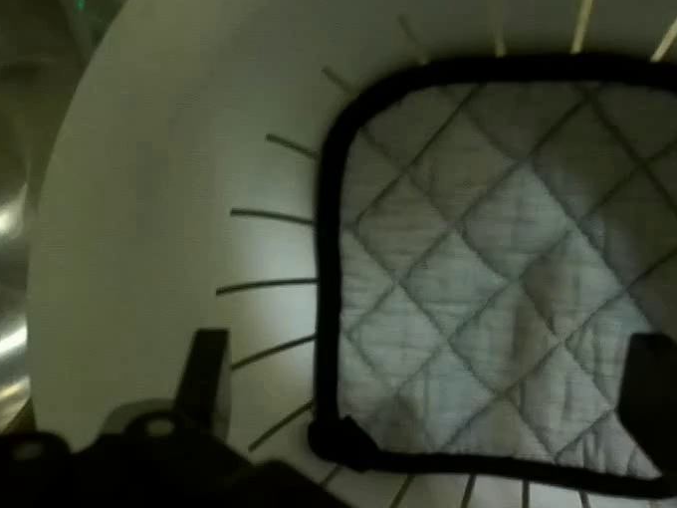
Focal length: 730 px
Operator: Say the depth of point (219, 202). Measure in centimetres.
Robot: Approximately 23.4 cm.
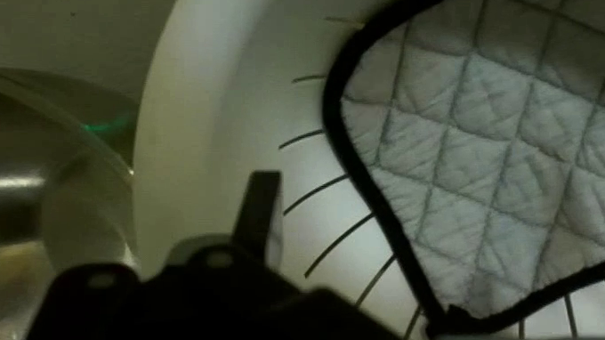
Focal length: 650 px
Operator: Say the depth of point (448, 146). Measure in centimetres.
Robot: Approximately 30.4 cm.
